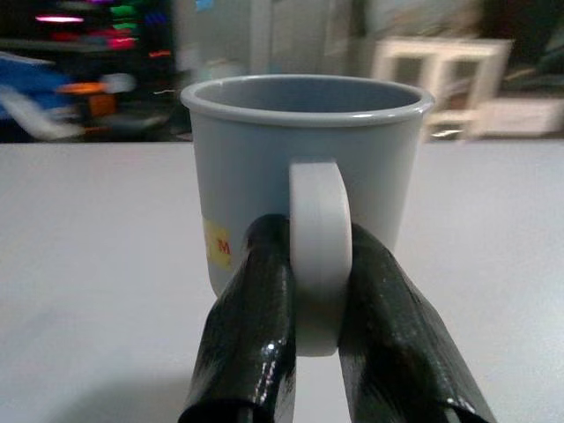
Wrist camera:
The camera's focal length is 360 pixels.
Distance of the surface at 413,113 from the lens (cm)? 10.0
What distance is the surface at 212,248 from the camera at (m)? 0.133
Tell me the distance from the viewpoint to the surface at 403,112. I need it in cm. 9.6
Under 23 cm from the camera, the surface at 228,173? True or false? true
